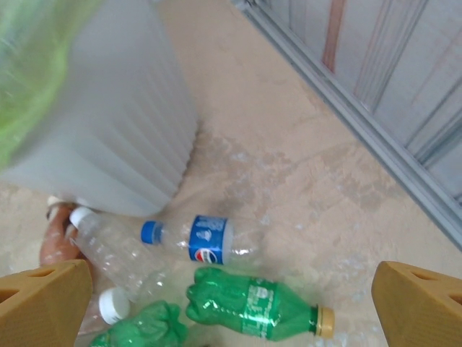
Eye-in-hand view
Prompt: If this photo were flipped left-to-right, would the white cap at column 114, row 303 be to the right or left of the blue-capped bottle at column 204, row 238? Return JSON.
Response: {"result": "right"}

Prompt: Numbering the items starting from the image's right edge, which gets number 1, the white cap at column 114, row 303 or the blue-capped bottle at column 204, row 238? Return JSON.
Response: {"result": "the blue-capped bottle"}

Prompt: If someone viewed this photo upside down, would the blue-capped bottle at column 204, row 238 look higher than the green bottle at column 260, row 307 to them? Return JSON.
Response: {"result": "no"}

